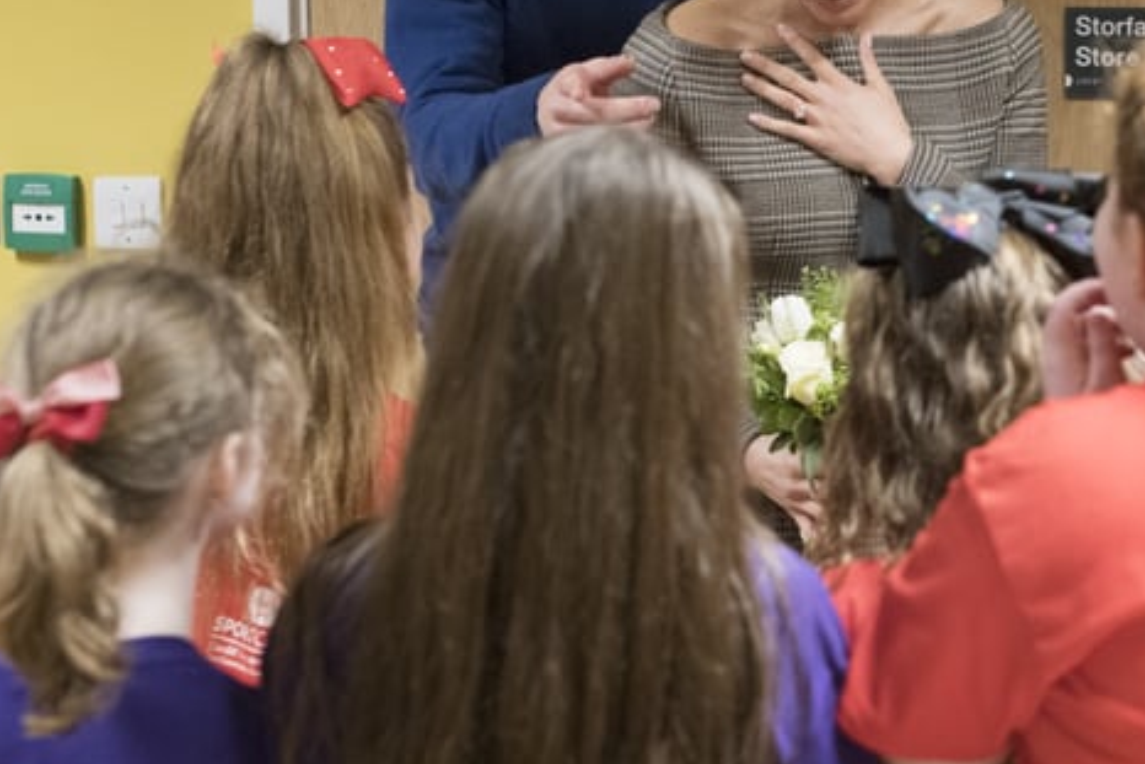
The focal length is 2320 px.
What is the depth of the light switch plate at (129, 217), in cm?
358.2
